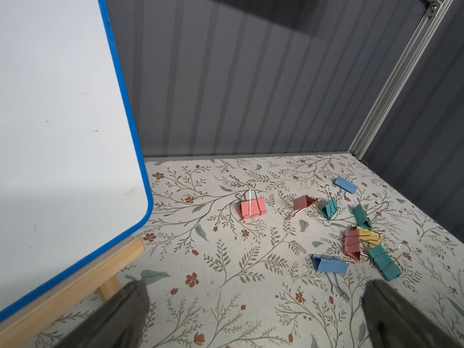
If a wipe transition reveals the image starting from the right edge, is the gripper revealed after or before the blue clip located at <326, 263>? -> after
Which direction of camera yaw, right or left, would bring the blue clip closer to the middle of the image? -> right
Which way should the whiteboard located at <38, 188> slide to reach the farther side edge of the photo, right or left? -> right
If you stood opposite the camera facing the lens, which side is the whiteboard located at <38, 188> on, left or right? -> right
